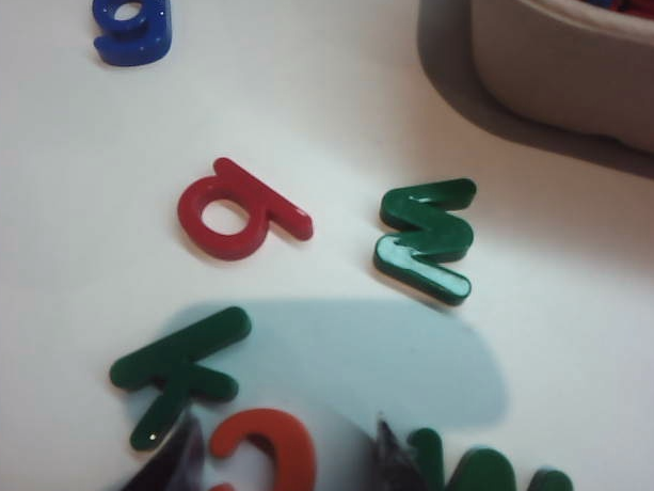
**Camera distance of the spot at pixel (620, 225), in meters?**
~0.12 meters.

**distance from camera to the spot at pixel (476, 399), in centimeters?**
~11 centimeters.

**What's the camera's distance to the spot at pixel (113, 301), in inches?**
~5 inches.

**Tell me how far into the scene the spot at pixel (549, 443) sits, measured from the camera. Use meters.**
~0.11 meters.

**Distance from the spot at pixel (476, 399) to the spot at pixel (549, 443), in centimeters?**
~2 centimeters.

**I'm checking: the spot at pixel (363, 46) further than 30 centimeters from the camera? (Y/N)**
N.

